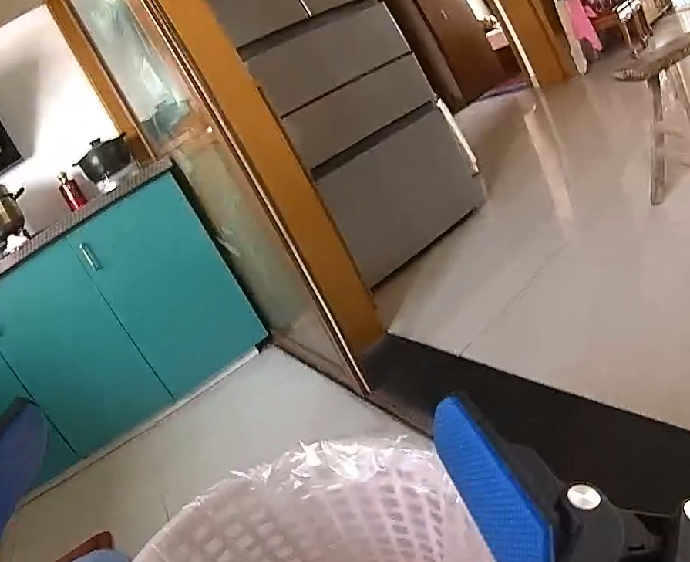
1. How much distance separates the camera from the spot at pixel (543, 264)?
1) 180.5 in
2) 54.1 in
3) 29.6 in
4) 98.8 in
2)
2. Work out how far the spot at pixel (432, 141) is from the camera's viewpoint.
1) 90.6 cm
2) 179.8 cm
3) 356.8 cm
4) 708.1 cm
2)
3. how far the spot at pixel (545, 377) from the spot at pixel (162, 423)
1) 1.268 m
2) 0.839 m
1)
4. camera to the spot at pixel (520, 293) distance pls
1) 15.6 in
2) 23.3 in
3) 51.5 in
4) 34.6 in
3)
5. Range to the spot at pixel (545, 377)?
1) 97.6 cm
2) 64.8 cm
1)
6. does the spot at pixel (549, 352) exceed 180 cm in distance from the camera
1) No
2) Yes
1)
